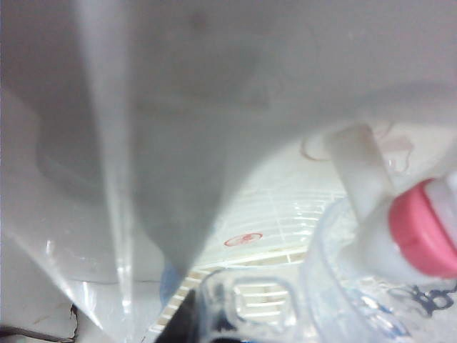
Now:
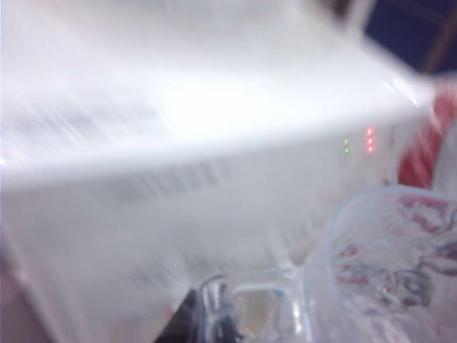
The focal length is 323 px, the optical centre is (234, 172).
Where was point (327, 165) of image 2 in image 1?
out of view
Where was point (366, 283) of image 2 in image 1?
out of view
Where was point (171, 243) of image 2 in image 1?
out of view
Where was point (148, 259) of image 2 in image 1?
out of view
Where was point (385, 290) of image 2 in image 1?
out of view
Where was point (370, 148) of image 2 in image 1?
out of view
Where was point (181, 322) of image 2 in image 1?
on the gripper
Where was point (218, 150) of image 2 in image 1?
out of view
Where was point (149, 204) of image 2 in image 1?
out of view
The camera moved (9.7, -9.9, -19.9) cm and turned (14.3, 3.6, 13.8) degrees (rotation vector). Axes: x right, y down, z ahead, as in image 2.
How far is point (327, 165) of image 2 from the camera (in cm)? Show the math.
Match in image 1: out of view, so can't triangulate
Estimated depth ≈ 22.6 cm
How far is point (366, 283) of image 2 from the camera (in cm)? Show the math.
Match in image 1: out of view, so can't triangulate
Estimated depth ≈ 18.2 cm
